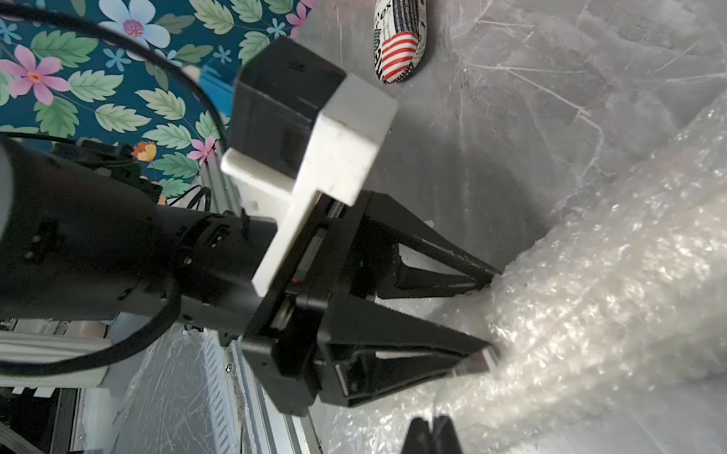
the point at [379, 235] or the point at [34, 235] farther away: the point at [379, 235]
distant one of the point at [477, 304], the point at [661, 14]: the point at [661, 14]
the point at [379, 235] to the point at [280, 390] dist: 8 cm
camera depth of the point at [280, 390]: 17 cm
